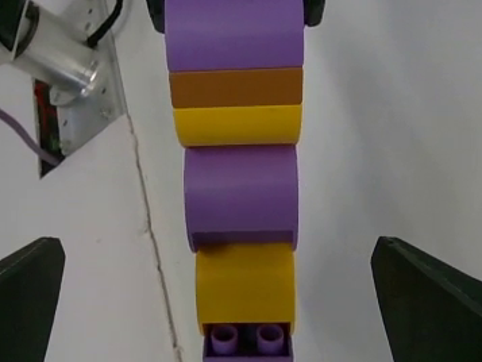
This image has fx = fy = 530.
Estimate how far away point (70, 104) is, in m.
0.556
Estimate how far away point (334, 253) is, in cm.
33.6
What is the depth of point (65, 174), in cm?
52.9
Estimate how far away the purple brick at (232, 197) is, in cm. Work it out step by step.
True span ~ 3.0 cm
Endpoints: (186, 199), (298, 195)
Span in the image = sqrt((298 - 186)**2 + (199 - 195)**2) = 112 px
Depth = focal length * true span / span in the image = 530 * 3.0 / 112 = 14.2 cm
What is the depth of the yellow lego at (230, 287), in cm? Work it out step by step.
True span ~ 3.0 cm
Endpoints: (196, 289), (293, 286)
Span in the image = sqrt((293 - 196)**2 + (289 - 286)**2) = 97 px
Depth = focal length * true span / span in the image = 530 * 3.0 / 97 = 16.4 cm
